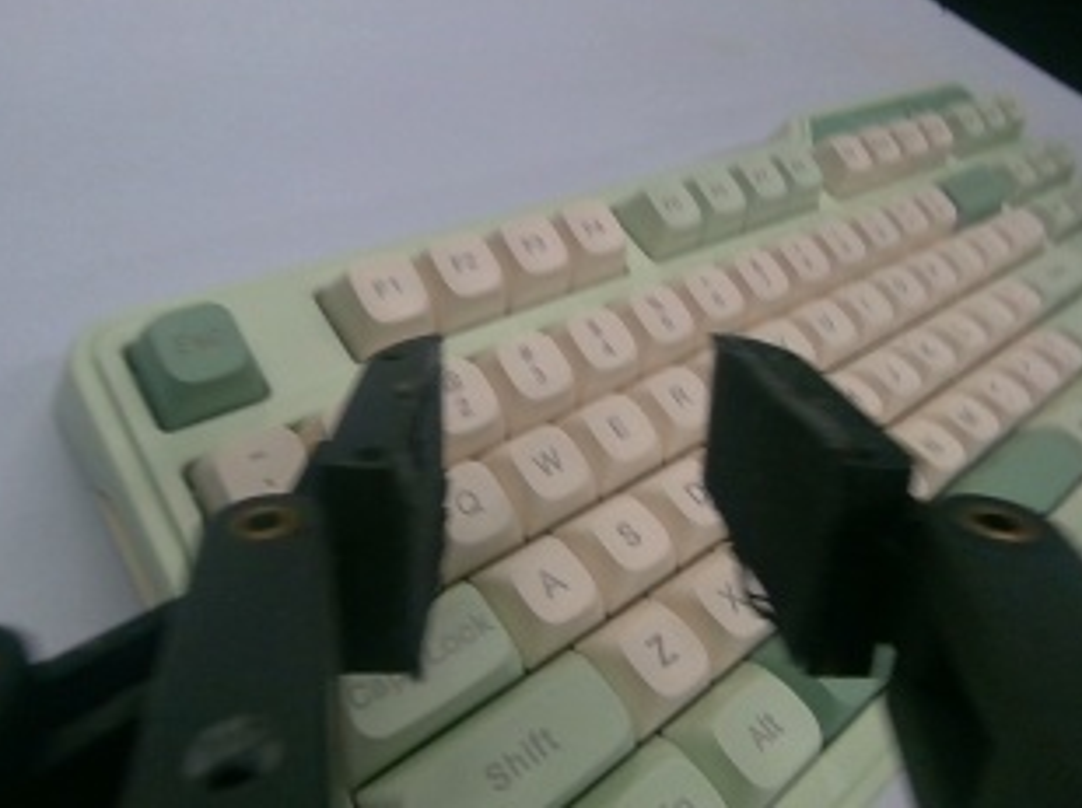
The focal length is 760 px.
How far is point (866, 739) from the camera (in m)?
0.132
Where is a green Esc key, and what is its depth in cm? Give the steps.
Location: (194, 365)
Edges: (146, 391), (243, 342)
Size in pixels = √((243 - 146)² + (391 - 342)²) = 109 px
Physical size ≈ 1.8 cm
Distance from the camera = focal length · physical size / size in pixels = 760 · 1.8 / 109 = 12.6 cm
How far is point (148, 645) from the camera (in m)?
0.068
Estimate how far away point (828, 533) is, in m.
0.073
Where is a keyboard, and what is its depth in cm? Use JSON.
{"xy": [901, 239], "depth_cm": 22.5}
